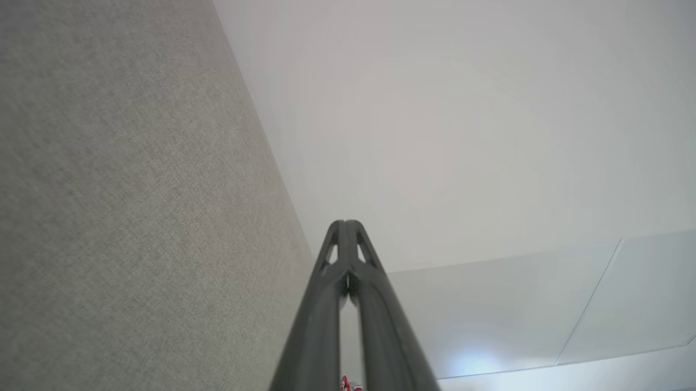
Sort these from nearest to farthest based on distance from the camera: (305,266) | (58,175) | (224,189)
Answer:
(58,175), (224,189), (305,266)

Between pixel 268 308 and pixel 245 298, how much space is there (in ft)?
0.186

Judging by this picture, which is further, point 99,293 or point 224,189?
point 224,189

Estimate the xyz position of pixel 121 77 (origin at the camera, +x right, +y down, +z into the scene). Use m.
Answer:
(-0.155, -0.076, 0.180)

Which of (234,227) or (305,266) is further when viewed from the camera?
(305,266)

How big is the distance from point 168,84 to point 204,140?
5.6cm

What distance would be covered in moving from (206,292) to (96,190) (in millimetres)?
117

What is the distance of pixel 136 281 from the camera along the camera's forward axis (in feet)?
0.548

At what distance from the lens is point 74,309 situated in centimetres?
13.3

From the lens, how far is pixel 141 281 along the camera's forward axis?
0.170 meters

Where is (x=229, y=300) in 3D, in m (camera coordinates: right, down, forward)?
(-0.110, 0.109, 0.253)

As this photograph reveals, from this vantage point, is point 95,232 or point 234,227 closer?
point 95,232

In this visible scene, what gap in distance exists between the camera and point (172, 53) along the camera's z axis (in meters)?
0.236

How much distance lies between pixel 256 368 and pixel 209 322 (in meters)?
0.099

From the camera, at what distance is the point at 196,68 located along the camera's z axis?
0.268 m

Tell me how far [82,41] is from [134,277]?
0.151 meters

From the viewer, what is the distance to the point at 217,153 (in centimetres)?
27.5

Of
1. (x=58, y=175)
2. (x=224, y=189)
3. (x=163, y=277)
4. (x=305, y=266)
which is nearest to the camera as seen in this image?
(x=58, y=175)

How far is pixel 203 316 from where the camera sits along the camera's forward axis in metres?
0.218

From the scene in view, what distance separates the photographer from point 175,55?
240 mm

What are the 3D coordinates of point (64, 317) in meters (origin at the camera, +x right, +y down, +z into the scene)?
(-0.143, 0.067, 0.128)

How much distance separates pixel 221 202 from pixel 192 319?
106 millimetres

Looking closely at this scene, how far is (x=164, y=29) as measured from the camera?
231 mm
